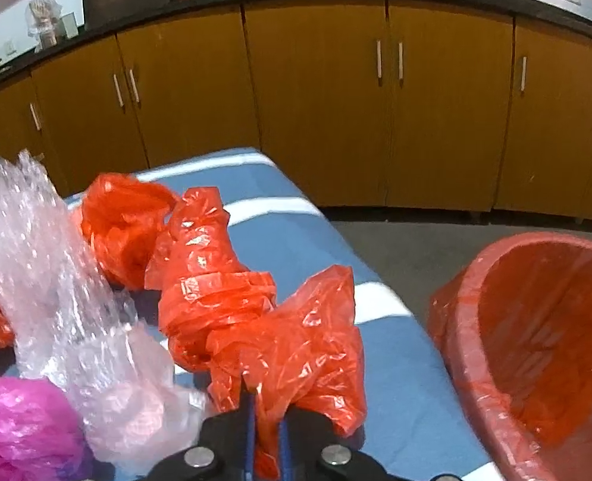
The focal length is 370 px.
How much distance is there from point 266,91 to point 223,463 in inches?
40.55

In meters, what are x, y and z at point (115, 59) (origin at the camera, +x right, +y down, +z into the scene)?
(-0.523, -0.575, 0.918)

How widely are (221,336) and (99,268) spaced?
0.365 ft

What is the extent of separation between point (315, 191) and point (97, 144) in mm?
750

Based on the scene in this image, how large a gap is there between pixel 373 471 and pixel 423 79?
3.432 ft

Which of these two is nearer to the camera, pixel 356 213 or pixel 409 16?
pixel 409 16

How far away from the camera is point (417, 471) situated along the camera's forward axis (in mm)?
128

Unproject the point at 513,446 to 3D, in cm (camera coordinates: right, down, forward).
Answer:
(10.1, 8.6, 12.3)

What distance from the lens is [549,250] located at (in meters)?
0.268

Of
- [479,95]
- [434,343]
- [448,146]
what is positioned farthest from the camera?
[448,146]

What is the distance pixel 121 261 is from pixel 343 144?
951 mm

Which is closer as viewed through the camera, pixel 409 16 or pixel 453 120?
pixel 409 16

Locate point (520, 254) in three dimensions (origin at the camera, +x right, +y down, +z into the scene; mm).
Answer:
(186, 5, 261)

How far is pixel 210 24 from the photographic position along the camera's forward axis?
2.852 feet

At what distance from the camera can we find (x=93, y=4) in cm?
119.9

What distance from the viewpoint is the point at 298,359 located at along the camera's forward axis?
0.358 feet

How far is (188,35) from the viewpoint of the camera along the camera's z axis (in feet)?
2.910

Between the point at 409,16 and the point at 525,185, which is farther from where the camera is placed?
the point at 525,185

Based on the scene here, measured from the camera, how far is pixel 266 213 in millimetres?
308

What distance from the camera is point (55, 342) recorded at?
6.16 inches

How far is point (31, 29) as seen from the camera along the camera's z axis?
43.03 inches

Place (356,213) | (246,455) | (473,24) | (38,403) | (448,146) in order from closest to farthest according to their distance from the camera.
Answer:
1. (246,455)
2. (38,403)
3. (473,24)
4. (448,146)
5. (356,213)

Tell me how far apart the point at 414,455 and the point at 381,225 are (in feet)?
3.575
